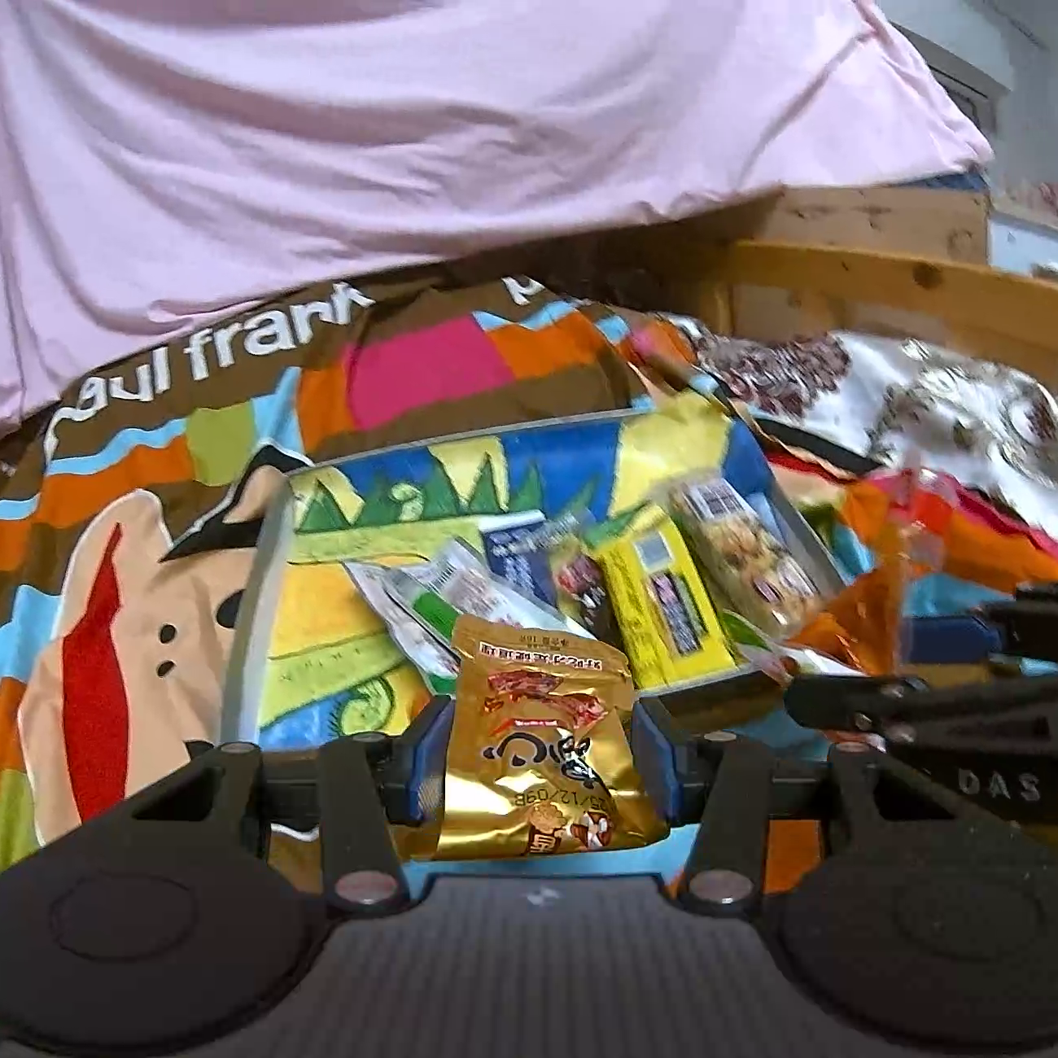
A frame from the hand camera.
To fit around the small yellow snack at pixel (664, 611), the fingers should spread 0.049 m.
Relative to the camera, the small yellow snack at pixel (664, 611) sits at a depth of 0.310 m.
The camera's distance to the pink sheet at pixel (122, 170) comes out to 0.491 m.
